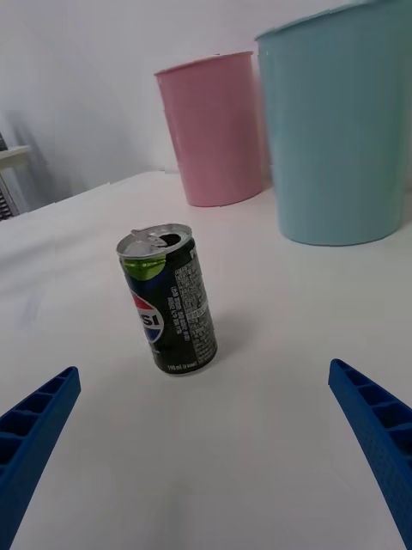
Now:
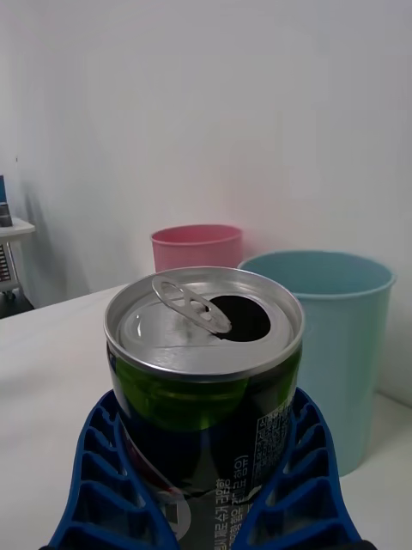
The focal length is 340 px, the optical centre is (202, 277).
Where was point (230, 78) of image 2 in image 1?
out of view
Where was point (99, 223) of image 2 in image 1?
[96, 124]
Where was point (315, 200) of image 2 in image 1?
out of view
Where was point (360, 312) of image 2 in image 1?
[396, 26]
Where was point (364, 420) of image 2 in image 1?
[400, 180]
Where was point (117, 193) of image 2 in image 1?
[108, 79]
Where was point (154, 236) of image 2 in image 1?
[157, 78]
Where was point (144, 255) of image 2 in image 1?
[148, 140]
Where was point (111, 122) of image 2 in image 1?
out of view
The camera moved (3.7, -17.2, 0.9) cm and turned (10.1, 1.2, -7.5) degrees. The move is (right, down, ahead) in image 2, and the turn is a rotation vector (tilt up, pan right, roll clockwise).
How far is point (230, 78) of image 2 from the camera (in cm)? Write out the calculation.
Same point in image 1: out of view, so can't triangulate
Depth ≈ 59.2 cm
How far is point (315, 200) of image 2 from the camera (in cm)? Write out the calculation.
Same point in image 1: out of view, so can't triangulate
Depth ≈ 52.2 cm
